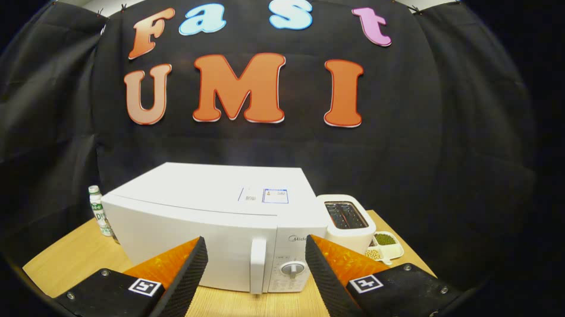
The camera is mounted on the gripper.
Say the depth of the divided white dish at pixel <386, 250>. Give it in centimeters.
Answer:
I'd say 42.6 cm.
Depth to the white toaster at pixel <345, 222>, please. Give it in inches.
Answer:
The depth is 14.9 in.
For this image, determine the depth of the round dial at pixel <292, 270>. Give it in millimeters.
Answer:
Its depth is about 283 mm.
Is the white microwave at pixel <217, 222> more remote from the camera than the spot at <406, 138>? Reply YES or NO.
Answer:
NO
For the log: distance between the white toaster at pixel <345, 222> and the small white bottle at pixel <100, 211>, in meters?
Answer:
~0.669 m
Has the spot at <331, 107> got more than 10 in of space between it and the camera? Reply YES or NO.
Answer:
YES
